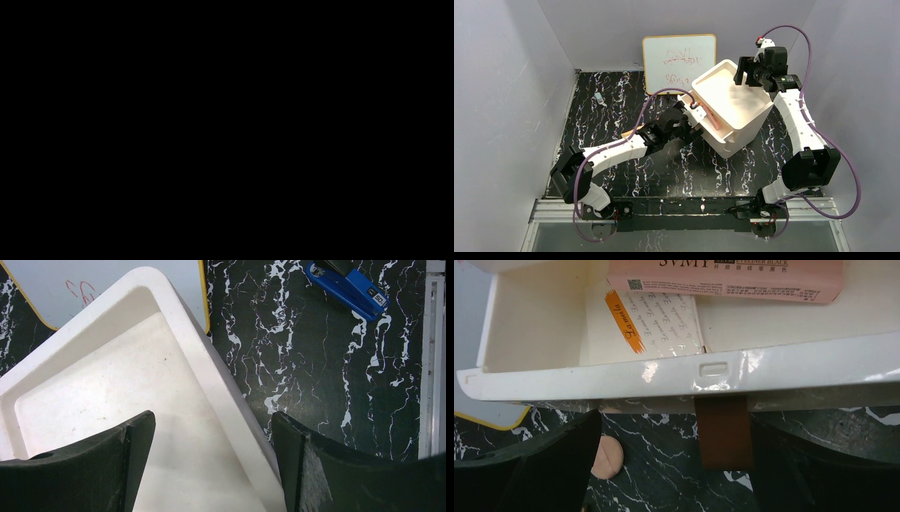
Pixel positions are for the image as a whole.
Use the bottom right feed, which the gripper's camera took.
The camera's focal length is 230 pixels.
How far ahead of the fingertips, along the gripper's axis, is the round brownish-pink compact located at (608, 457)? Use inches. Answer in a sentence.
The approach-axis offset between the TCP and the round brownish-pink compact located at (608, 457) is 1.9 inches.
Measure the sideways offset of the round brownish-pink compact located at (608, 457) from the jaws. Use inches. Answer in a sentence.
To line the gripper up with the round brownish-pink compact located at (608, 457), it needs to move 3.5 inches to the left.
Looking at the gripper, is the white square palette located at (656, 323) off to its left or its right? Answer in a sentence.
In this image, the white square palette located at (656, 323) sits on the gripper's left.
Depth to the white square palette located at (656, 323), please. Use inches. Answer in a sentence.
The estimated depth of the white square palette located at (656, 323) from the camera is 7.2 inches.
